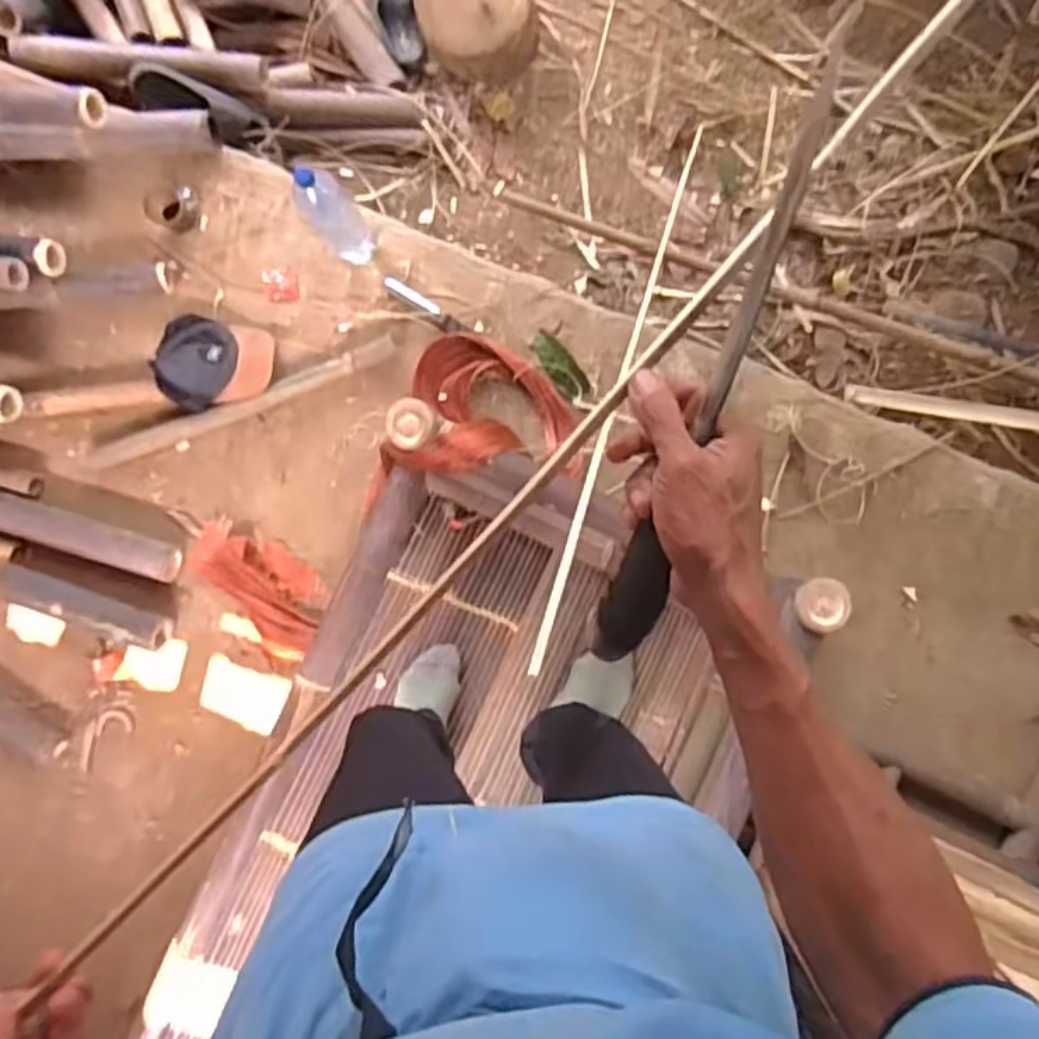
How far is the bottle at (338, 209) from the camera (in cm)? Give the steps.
Edge pixels: (296, 165), (369, 263)
Actual size: about 23.2 cm
Apparent size = sqrt((369 - 296)^2 + (263 - 165)^2) = 122 px
Focal length: about 800 px
Depth = focal length * actual size / apparent size = 800 * 23.2 / 122 = 152.1 cm
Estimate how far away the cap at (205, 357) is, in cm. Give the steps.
Edge pixels: (150, 362), (274, 362)
Actual size: about 25.2 cm
Apparent size = 274 - 150 = 124 px
Depth = focal length * actual size / apparent size = 800 * 25.2 / 124 = 162.6 cm
